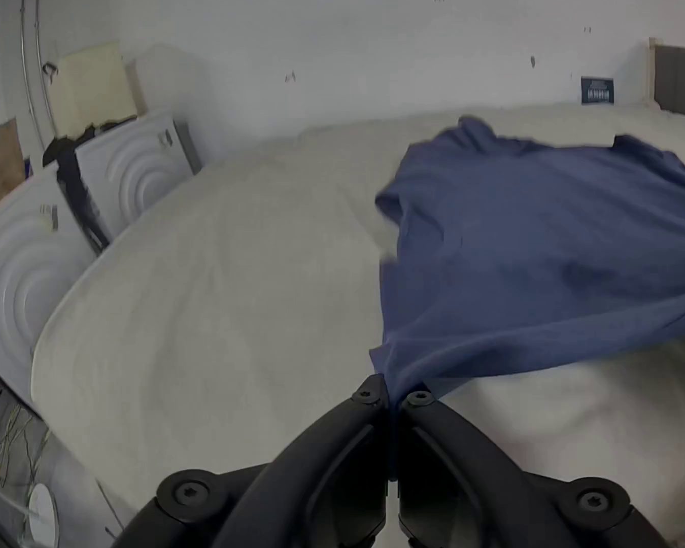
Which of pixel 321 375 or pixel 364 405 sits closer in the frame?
pixel 364 405

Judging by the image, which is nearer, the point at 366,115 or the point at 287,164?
the point at 287,164

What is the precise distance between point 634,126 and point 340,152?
79.8 cm

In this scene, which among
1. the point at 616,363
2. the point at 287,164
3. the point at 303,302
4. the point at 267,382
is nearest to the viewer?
the point at 616,363

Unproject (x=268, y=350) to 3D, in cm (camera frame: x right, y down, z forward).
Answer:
(-6.5, 6.6, 24.3)

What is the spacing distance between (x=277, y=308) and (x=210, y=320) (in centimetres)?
8.4

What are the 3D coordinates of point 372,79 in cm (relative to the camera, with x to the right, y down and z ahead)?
(8.8, -74.7, 94.7)

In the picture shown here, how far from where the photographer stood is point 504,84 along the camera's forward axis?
819 mm

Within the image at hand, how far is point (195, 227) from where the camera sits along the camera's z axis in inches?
20.70

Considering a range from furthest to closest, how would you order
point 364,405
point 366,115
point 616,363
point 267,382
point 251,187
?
1. point 366,115
2. point 251,187
3. point 267,382
4. point 616,363
5. point 364,405

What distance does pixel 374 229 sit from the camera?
0.335 m

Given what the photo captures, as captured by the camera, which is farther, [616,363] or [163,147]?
[163,147]

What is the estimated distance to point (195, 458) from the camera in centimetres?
18.0

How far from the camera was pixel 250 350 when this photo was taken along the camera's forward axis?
9.81 inches

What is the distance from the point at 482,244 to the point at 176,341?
32.9 cm

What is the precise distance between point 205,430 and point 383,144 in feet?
2.109

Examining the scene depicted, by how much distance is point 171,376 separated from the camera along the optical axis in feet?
0.821

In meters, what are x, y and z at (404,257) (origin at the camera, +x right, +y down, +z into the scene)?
(0.057, -0.015, 0.263)

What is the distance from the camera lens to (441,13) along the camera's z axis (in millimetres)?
713

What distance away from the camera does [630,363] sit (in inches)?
4.92

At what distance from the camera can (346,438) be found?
0.072m

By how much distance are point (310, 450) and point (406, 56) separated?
1188mm

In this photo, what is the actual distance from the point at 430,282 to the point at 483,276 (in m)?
0.043
